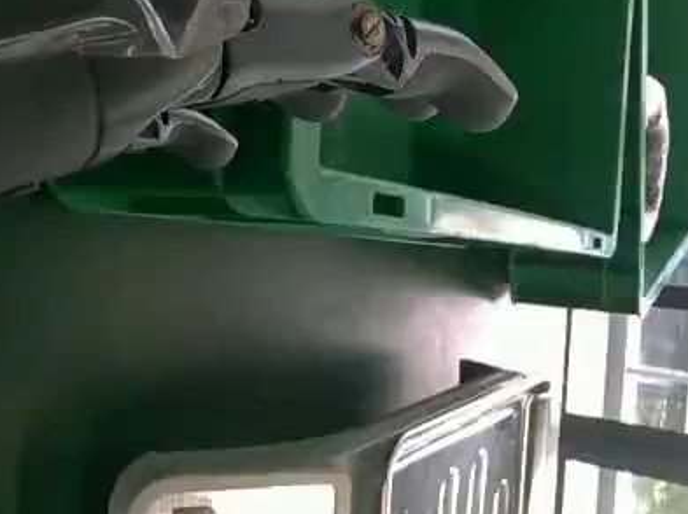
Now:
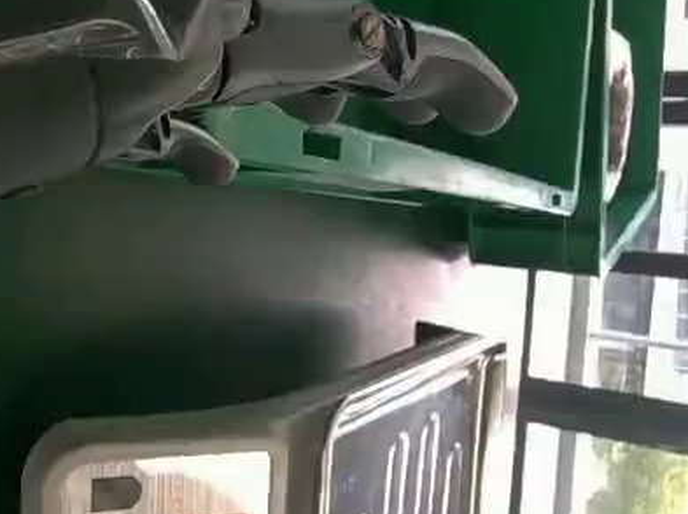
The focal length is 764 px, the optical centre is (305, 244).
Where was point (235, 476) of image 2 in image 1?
[302, 508]
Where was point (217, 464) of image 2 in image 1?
[286, 495]
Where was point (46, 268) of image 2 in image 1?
[128, 313]
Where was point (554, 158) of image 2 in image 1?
[594, 201]
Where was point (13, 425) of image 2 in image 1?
[97, 459]
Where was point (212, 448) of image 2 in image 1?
[281, 480]
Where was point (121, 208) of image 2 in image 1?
[193, 257]
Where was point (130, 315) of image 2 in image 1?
[200, 356]
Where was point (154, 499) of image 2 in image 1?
out of view
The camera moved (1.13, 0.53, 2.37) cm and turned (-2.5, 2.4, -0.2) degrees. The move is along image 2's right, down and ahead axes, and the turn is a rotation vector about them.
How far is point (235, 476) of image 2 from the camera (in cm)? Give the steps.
Match in image 1: (302, 508)
Lens distortion: small
Corrected for the turn = (302, 508) rotated by (2.5, -2.4, 0.2) degrees = (269, 471)
Disparity in x = 269 - 235 = 34 px
Pixels from centre = 269 - 305 = -36 px
Depth = (focal length * move right - pixels from centre * move ahead) / disparity = (764 * 1.13 - (-36) * 2.37) / 34 = (863.32 - (-85.32)) / 34 = 948.64 / 34 = 27.9 cm
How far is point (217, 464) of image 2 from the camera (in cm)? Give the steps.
Match in image 1: (286, 495)
Lens distortion: small
Corrected for the turn = (286, 495) rotated by (2.5, -2.4, 0.2) degrees = (254, 459)
Disparity in x = 254 - 217 = 37 px
Pixels from centre = 254 - 305 = -51 px
Depth = (focal length * move right - pixels from centre * move ahead) / disparity = (764 * 1.13 - (-51) * 2.37) / 37 = (863.32 - (-120.87)) / 37 = 984.19 / 37 = 26.6 cm
